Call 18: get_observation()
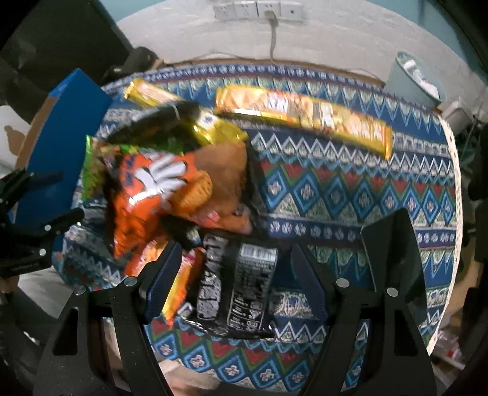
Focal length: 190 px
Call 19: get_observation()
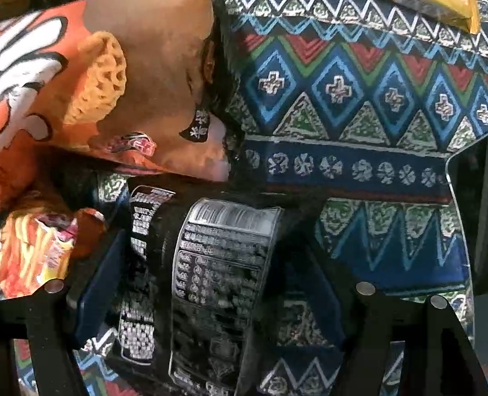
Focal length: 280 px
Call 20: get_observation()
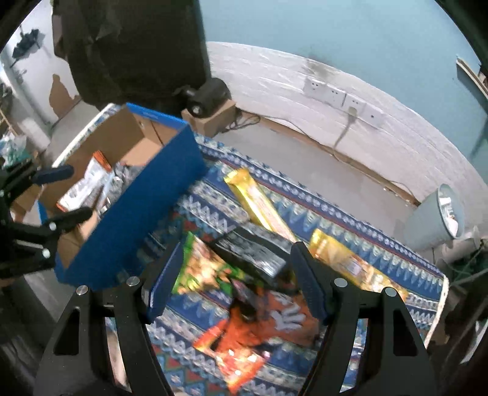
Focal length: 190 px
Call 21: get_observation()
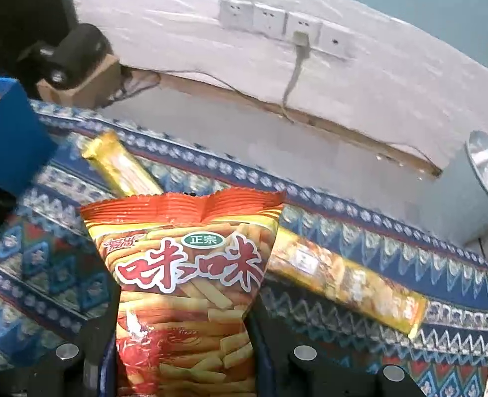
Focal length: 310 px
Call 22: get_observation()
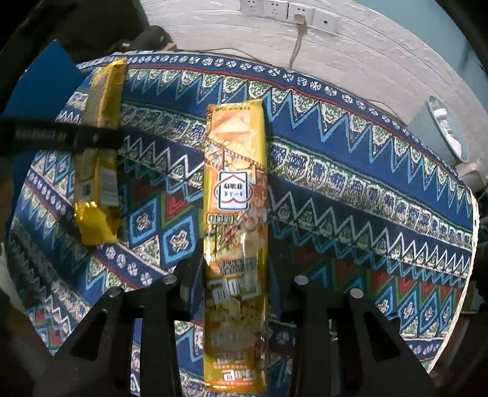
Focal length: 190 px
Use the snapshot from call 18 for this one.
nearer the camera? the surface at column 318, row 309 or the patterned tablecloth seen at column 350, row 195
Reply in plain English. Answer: The surface at column 318, row 309 is nearer.
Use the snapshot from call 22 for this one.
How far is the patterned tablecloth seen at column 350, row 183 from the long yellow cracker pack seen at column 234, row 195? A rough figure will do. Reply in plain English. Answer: Estimated: 4 inches.
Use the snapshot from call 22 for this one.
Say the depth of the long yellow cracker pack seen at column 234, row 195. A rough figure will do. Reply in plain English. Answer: Depth: 4 inches.
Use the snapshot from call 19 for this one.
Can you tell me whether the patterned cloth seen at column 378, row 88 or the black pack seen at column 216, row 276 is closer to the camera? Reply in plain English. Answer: Should be the black pack.
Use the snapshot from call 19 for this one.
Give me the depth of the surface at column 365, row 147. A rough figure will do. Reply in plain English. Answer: Approximately 5 inches.
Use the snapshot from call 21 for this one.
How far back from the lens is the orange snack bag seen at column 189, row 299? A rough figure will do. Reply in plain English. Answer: About 3 inches.
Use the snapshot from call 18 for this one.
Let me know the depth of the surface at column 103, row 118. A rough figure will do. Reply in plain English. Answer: That's 10 inches.
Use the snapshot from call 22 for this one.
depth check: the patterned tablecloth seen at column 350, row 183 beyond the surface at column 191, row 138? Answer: no
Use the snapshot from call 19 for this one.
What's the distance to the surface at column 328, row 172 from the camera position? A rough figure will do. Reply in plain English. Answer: 5 inches.
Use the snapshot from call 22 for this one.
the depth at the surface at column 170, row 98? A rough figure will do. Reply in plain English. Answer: About 6 inches.
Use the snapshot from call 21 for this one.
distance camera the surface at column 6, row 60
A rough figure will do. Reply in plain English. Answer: 24 inches, roughly.
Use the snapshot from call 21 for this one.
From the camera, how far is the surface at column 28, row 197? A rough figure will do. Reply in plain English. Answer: Depth: 11 inches.
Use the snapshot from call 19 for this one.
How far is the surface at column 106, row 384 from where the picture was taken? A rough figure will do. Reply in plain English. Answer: Around 4 inches.
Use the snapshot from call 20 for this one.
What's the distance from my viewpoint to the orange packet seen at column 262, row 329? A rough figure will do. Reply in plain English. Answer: Around 7 inches.
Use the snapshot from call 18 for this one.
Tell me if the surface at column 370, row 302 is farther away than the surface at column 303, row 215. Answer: no
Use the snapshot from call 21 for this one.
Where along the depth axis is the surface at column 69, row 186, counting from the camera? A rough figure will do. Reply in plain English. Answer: Somewhere near 11 inches.
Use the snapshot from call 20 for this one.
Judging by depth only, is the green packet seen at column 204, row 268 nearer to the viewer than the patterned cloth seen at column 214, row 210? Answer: yes
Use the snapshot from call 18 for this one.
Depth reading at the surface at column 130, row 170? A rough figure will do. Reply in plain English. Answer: Roughly 5 inches.
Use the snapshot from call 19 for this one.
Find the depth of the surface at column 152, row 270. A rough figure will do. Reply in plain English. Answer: Somewhere near 4 inches.
